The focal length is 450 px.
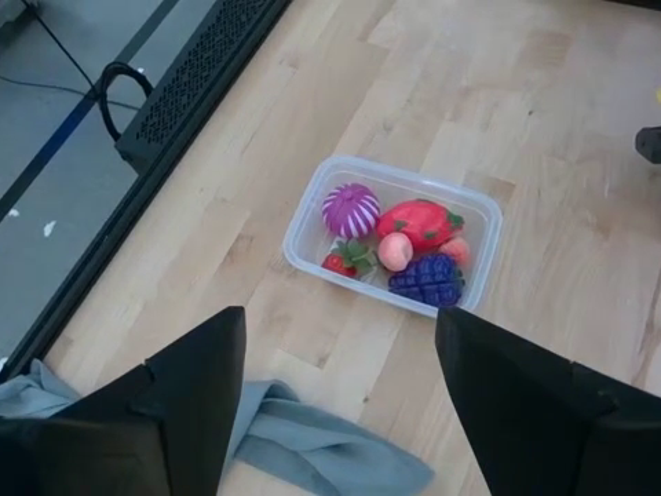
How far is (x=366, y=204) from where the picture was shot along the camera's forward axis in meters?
0.418

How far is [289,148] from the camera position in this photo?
1.639 ft

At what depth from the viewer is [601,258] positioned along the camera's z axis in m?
0.424

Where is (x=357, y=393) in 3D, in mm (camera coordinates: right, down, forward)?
(23, 127, 390)

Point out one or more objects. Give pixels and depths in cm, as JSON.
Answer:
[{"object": "tiny red berry", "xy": [338, 262], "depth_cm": 40.5}, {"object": "magenta spiky fruit", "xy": [351, 211], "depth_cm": 41.6}]

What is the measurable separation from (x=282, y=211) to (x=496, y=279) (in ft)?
0.720

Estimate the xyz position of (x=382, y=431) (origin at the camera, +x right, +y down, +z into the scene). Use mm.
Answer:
(43, 155, 377)

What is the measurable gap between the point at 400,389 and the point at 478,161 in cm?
24.7

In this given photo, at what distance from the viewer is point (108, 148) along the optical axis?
1.587m

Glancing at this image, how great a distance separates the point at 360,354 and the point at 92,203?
1413 millimetres

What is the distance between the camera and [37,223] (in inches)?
58.66

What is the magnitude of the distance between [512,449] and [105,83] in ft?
5.206

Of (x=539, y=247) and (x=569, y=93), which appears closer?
(x=539, y=247)

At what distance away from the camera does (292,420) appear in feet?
1.199

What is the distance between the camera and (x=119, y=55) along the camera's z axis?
177.8 cm

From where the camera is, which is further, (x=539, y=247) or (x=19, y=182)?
(x=19, y=182)

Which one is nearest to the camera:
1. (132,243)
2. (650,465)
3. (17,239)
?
(650,465)

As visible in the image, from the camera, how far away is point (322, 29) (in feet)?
1.873
